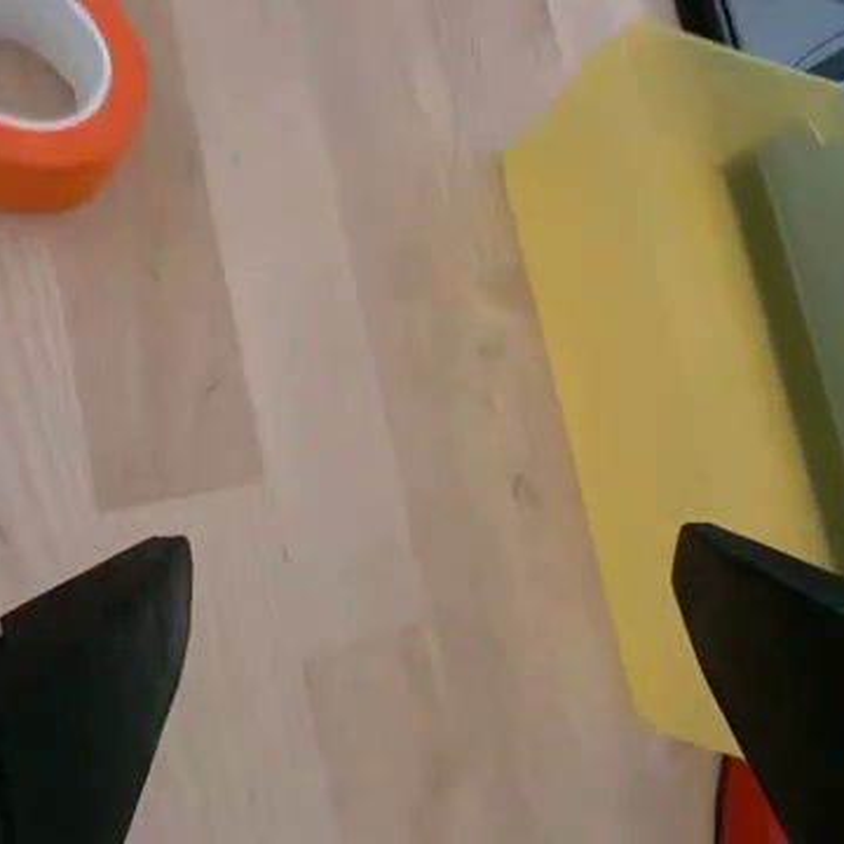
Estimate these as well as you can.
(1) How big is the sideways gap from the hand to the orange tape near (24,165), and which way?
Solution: 8.8 cm to the left
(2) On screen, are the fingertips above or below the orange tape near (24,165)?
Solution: Below
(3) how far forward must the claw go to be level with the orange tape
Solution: 8.7 cm
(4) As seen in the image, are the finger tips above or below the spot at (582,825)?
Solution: Above
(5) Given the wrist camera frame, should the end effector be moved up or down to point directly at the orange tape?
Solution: Up
